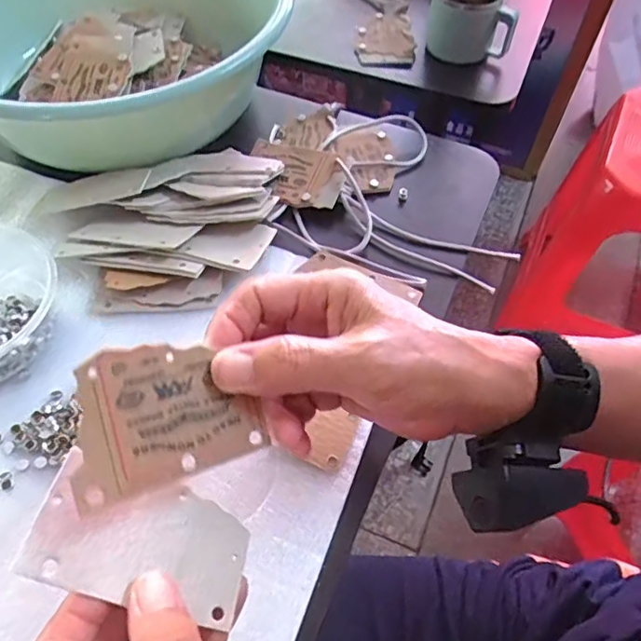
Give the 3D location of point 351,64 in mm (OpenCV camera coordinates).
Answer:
(32, -259, 573)

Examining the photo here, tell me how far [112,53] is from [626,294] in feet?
4.57

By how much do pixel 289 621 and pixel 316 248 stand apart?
0.24 metres

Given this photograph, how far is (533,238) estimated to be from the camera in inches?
56.45

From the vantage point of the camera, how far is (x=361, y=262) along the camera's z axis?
0.41 m

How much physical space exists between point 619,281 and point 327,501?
4.522 ft

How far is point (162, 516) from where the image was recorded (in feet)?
0.79

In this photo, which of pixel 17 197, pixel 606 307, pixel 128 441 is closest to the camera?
pixel 128 441

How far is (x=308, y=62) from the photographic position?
1.934ft

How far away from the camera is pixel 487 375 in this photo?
0.811 ft

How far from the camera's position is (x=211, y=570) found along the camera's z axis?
0.23 metres

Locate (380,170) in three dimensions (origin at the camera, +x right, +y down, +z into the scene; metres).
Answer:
(0.050, -0.125, 0.469)

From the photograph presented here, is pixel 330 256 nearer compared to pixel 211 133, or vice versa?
pixel 330 256

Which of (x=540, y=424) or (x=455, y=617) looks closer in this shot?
(x=540, y=424)

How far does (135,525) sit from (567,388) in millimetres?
200

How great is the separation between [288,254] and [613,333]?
89.6cm

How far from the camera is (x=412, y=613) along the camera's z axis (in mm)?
421

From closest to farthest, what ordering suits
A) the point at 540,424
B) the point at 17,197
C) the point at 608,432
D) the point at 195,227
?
the point at 540,424 < the point at 608,432 < the point at 195,227 < the point at 17,197

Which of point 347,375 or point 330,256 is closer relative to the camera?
point 347,375

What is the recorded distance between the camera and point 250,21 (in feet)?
1.82

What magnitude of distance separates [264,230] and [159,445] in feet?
0.74

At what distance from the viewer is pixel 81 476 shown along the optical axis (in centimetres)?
20.2

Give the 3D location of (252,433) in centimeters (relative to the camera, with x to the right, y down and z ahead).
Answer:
(-2.9, 4.8, 24.1)
